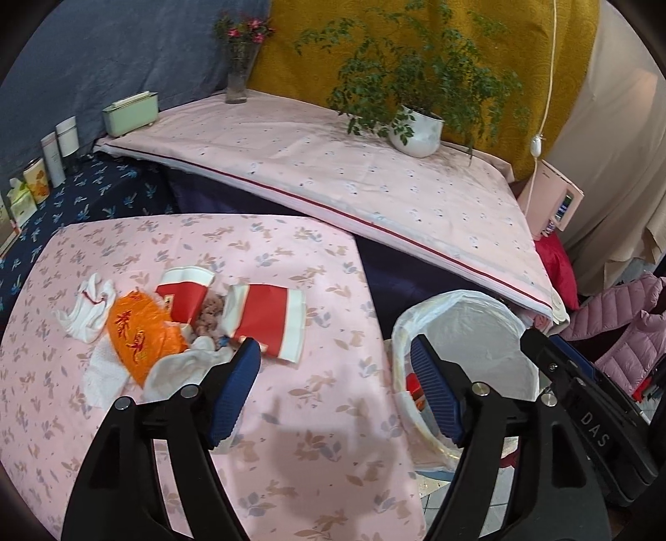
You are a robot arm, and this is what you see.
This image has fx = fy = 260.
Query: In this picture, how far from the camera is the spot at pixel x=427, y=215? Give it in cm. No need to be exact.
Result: 46
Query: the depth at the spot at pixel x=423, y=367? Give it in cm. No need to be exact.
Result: 10
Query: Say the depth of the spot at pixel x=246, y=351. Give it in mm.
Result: 102
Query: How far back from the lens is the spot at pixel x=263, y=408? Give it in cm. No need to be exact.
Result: 22
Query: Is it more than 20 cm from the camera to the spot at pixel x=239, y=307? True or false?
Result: true
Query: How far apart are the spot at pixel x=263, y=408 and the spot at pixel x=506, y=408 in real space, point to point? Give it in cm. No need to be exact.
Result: 23
